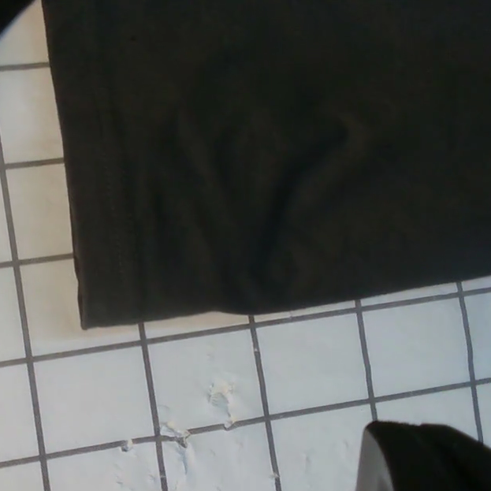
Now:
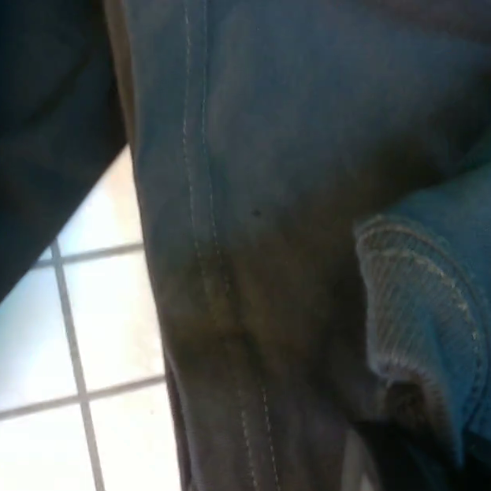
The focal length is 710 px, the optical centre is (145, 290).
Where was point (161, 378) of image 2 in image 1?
[60, 158]
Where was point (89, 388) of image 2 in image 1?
[6, 160]
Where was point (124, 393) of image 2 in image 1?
[31, 167]
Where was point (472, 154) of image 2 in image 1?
out of view
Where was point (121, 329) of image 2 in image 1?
[31, 121]
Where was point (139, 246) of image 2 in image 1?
[46, 62]
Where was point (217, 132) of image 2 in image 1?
out of view
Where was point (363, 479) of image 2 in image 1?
on the gripper
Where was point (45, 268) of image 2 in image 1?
out of view
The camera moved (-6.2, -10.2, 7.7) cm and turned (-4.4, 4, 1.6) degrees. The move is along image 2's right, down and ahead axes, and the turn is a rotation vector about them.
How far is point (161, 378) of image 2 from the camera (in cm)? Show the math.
Match in image 1: (60, 158)
Lens distortion: small
Corrected for the turn = (60, 158) rotated by (4.4, -4, -1.6) degrees = (3, 102)
Disparity in y = 102 - 378 = -276 px
Pixels from centre = 102 - 290 = -188 px
Depth = (focal length × move down - pixels from centre × move ahead) / disparity = (710 × (-10.2) - (-188) × 7.7) / (-276) = (-7242 - (-1447.6)) / (-276) = -5794.4 / (-276) = 21.0 cm
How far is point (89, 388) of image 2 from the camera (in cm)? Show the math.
Match in image 1: (6, 160)
Lens distortion: small
Corrected for the turn = (6, 160) rotated by (4.4, -4, -1.6) degrees = (-54, 105)
Disparity in y = 105 - 388 = -283 px
Pixels from centre = 105 - 290 = -185 px
Depth = (focal length × move down - pixels from centre × move ahead) / disparity = (710 × (-10.2) - (-185) × 7.7) / (-283) = (-7242 - (-1424.5)) / (-283) = -5817.5 / (-283) = 20.6 cm
